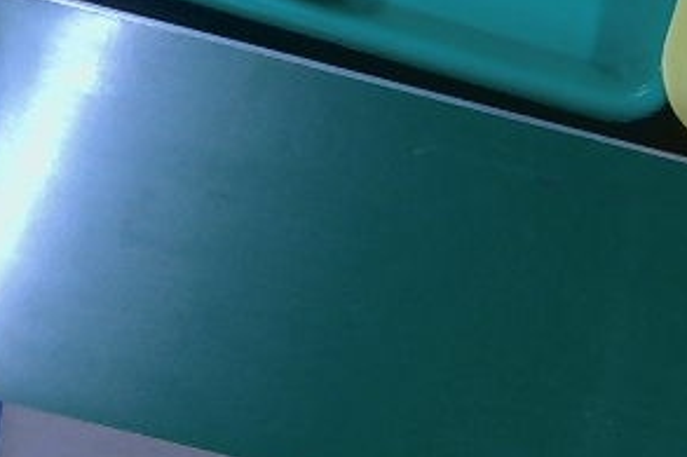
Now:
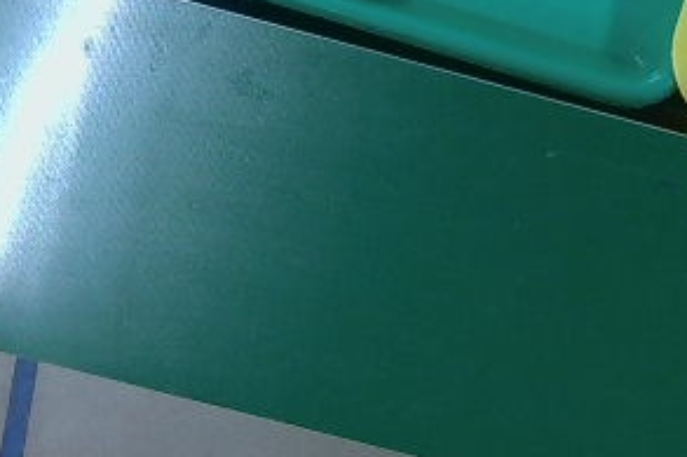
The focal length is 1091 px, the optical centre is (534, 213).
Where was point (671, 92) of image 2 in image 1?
[661, 106]
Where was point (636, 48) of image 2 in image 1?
[624, 58]
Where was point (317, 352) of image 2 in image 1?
[287, 391]
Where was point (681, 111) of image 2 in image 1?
[671, 126]
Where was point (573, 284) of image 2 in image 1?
[556, 318]
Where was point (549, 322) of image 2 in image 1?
[532, 357]
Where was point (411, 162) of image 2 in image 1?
[382, 192]
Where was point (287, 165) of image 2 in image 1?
[250, 196]
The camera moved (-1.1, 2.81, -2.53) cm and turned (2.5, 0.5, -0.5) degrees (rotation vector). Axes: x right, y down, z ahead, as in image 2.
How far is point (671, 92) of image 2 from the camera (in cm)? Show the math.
Same point in image 1: (661, 106)
Lens distortion: small
Without the rotation = (661, 106) rotated by (-2.5, -0.5, 0.5) degrees = (652, 155)
Parallax in y = 155 − 92 = 63 px
Pixels from centre = 155 − 213 = -58 px
Depth = (focal length × move down − pixels from centre × move ahead) / parallax = (1091 × 2.81 − (-58) × (-2.53)) / 63 = (3065.71 − 146.74) / 63 = 2918.97 / 63 = 46.3 cm
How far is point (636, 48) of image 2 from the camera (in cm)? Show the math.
Same point in image 1: (624, 58)
Lens distortion: small
Without the rotation = (624, 58) rotated by (-2.5, -0.5, 0.5) degrees = (615, 107)
Parallax in y = 107 − 48 = 59 px
Pixels from centre = 107 − 213 = -106 px
Depth = (focal length × move down − pixels from centre × move ahead) / parallax = (1091 × 2.81 − (-106) × (-2.53)) / 59 = (3065.71 − 268.18) / 59 = 2797.53 / 59 = 47.4 cm
